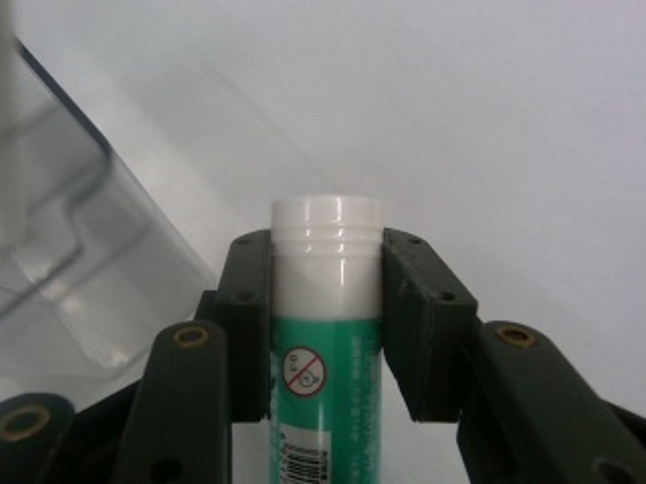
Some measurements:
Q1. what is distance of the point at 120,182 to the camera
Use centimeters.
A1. 19.0 cm.

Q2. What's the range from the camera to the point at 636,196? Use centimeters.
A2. 19.5 cm.

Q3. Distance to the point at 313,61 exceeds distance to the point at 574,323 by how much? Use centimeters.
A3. 3.8 cm.

